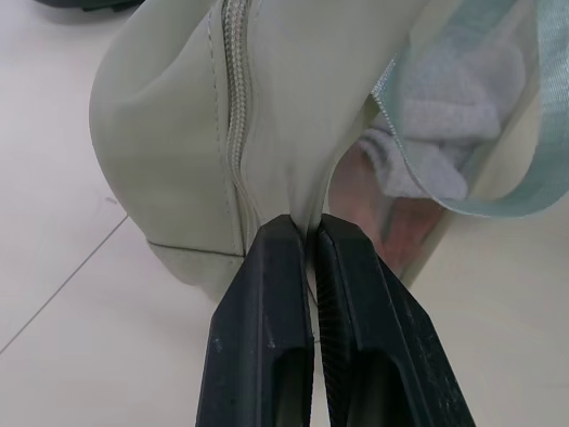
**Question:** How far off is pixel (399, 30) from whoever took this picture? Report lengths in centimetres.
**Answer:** 9.2 centimetres

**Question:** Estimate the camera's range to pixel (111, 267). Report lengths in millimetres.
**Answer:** 250 millimetres

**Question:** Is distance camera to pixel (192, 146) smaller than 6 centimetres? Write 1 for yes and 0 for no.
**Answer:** 0

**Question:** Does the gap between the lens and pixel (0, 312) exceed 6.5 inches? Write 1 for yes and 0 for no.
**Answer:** 1

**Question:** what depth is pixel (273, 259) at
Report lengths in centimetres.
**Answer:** 7.4 centimetres

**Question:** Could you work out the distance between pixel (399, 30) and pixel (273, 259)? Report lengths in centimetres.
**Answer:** 5.8 centimetres

